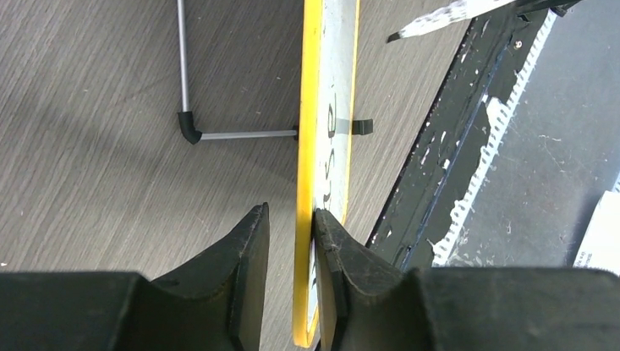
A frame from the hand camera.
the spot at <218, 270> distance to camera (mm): 81
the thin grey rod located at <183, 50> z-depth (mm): 267
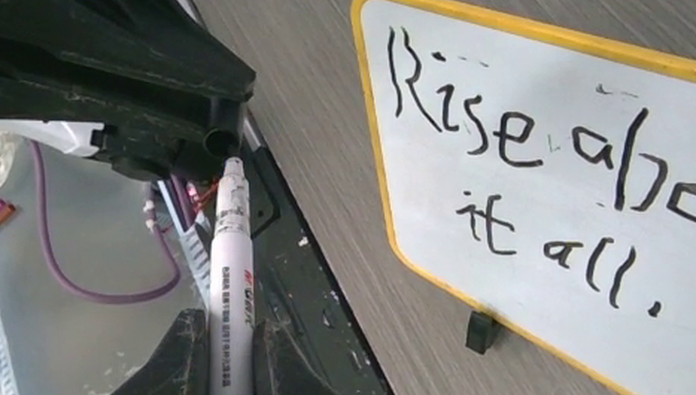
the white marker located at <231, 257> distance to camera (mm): 147
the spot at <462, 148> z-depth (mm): 343
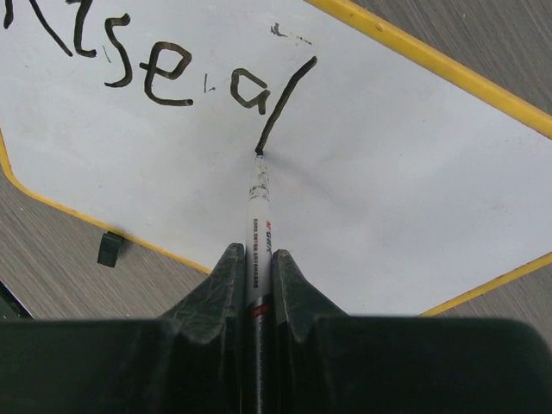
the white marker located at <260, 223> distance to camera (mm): 145
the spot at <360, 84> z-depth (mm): 142
